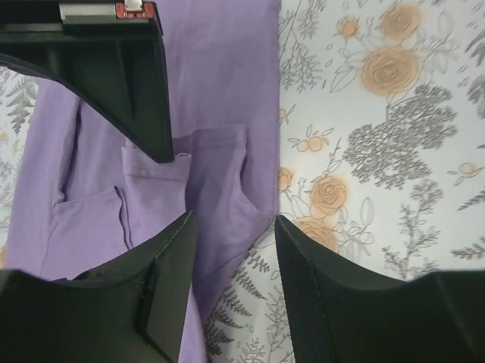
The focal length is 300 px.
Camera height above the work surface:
23.2 centimeters
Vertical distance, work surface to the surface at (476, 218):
0.0 centimeters
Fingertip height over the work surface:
9.7 centimeters
